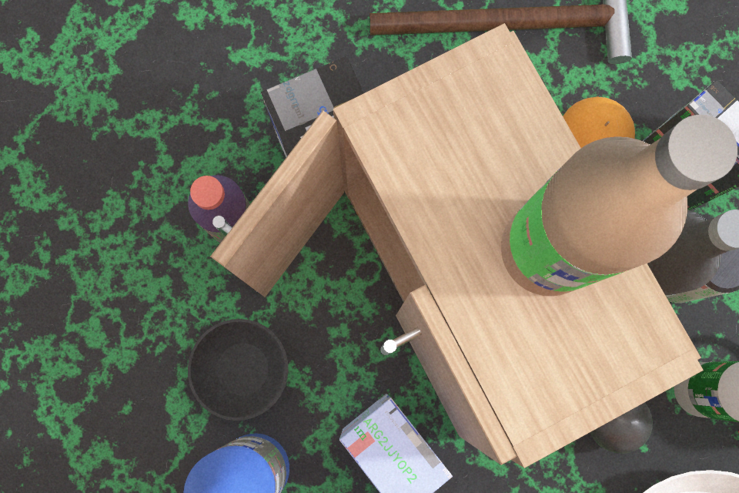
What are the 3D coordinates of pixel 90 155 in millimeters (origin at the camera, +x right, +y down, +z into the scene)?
(-321, -105, 955)

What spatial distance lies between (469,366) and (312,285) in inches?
12.58

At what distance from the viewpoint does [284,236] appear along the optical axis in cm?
79.6

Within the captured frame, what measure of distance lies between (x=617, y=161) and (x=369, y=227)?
0.512 metres

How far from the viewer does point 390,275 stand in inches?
36.30

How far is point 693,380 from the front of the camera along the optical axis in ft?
2.862

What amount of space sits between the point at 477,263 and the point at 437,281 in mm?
35

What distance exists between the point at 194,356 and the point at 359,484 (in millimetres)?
227

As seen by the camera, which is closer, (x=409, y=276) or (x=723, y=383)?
(x=723, y=383)

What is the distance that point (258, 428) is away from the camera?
911 mm

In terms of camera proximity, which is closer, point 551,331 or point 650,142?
point 551,331

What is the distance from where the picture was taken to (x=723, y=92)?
791mm

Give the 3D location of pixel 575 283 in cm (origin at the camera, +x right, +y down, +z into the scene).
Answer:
(13.9, 2.5, 56.0)

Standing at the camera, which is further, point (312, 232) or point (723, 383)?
point (312, 232)

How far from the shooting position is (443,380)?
0.747 metres

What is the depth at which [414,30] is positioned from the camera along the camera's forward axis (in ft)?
3.155

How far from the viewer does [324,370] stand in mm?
921
